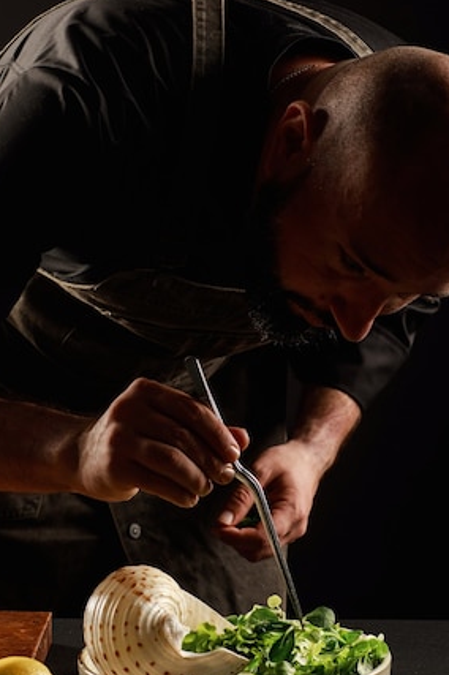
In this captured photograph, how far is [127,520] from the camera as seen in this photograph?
2493 millimetres

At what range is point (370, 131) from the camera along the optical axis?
1.90m

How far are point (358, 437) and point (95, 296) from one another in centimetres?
130

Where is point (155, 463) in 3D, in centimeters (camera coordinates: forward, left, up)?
(181, 9, -16)

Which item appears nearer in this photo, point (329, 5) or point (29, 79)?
point (29, 79)

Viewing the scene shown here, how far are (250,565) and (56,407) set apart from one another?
0.48m

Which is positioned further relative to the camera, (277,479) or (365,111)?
(277,479)

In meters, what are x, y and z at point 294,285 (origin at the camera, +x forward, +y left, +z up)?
(2.08, -0.10, 0.08)

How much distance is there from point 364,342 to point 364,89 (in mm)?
758

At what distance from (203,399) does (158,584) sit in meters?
0.70

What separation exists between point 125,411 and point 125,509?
697 millimetres

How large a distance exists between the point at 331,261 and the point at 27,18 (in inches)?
60.3

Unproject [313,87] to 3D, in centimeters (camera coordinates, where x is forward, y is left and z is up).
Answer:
(205, -13, 36)

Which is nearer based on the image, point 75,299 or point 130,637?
point 130,637

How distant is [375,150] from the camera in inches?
74.2

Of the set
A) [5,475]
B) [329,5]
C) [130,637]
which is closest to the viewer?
[130,637]

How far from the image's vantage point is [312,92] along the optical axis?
2.05 metres

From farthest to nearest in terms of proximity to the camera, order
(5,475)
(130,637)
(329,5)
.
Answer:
(329,5), (5,475), (130,637)

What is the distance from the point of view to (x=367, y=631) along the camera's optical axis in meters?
2.09

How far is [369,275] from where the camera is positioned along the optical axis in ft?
6.48

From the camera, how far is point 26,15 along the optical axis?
3265 mm

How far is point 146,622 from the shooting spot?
168 centimetres

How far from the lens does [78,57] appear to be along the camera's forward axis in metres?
1.96
